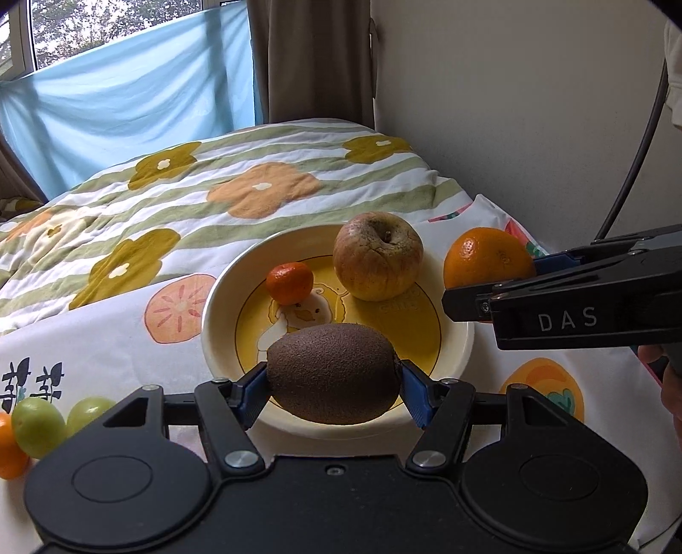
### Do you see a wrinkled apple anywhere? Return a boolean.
true

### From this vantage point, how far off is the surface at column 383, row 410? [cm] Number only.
12.7

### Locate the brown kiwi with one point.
column 335, row 373

